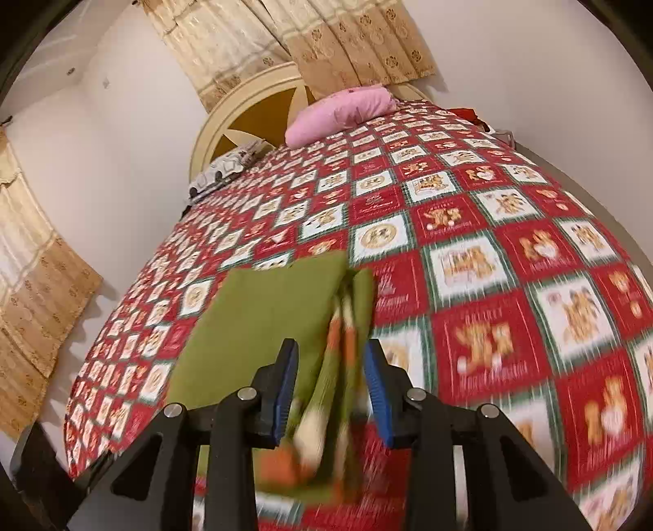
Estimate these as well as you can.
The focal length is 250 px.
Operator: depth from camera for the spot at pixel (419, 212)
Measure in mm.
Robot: Depth: 330 mm.
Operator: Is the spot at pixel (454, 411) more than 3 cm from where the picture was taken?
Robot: Yes.
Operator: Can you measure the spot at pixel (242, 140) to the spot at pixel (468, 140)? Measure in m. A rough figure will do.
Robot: About 1.53 m, straight-line.
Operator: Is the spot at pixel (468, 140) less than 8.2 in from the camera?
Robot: No.
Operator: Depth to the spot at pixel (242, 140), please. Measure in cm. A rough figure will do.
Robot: Maybe 148 cm.
